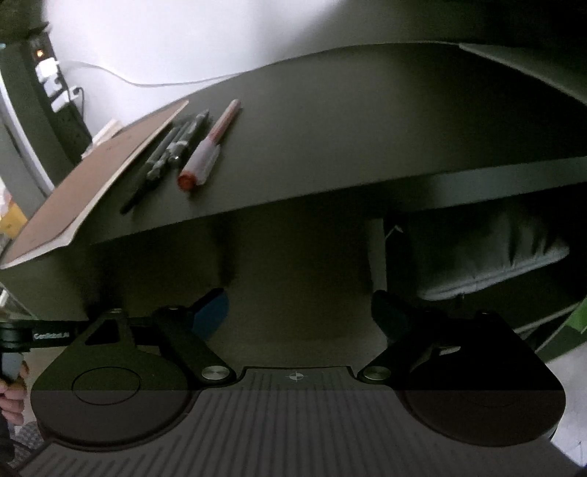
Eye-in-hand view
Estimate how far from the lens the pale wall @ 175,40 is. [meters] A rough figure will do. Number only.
0.42

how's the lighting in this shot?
it's fairly dim under the desk, with brighter light on the wall behind.

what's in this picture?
a black gripper is in front of a dark desk with some pens or markers and a brown board lying on top.

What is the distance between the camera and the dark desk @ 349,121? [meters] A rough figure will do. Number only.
0.15

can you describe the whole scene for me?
a dark desk fills most of the view, with a few pens or markers and a flat brown board near its left end and a pale wall behind. under the desktop there's an open compartment with something dark and soft-looking inside. the black gripper is along the bottom, and part of a person's hand shows at the left edge.

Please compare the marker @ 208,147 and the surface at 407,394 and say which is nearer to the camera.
surface at 407,394

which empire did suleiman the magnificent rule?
the ottoman empire

